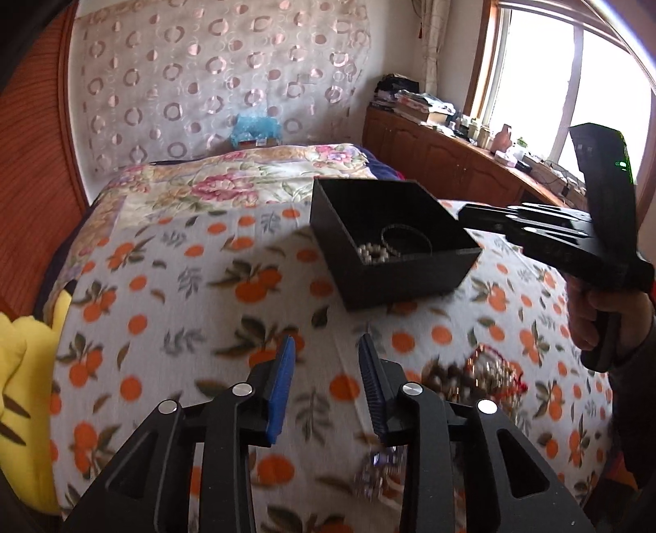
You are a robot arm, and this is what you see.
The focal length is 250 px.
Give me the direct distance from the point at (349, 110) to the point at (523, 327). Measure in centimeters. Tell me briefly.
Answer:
I'd say 217.6cm.
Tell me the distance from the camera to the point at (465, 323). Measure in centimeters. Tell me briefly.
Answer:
The point at (465, 323) sits about 21.1cm away.
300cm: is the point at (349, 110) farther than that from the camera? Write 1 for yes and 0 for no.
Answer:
0
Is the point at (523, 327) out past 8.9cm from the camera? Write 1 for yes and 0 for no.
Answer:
1
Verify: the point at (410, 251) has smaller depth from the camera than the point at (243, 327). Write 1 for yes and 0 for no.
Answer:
0
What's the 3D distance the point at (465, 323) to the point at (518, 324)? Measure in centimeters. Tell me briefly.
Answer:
That's roughly 8.1cm.
